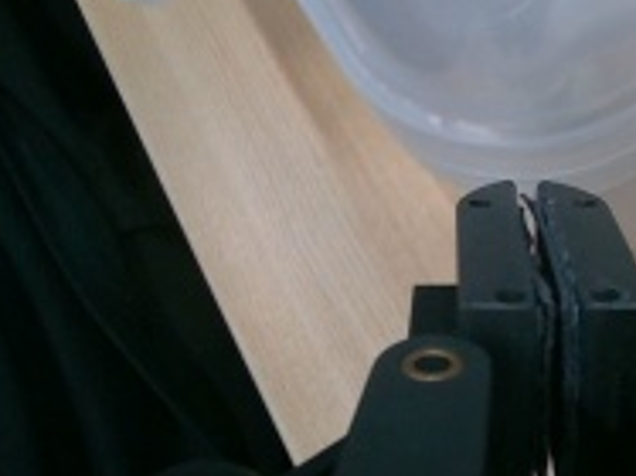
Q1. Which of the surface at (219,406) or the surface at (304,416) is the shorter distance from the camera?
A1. the surface at (304,416)

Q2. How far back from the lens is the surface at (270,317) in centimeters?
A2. approx. 24.4 centimetres

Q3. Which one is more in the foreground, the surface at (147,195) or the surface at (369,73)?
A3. the surface at (369,73)

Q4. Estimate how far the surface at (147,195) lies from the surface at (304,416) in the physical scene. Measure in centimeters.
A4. approx. 11.0 centimetres

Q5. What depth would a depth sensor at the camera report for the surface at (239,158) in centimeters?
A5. approx. 26.4 centimetres

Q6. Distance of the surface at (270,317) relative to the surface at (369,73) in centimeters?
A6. approx. 12.2 centimetres

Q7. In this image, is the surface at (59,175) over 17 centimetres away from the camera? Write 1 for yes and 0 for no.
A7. 1

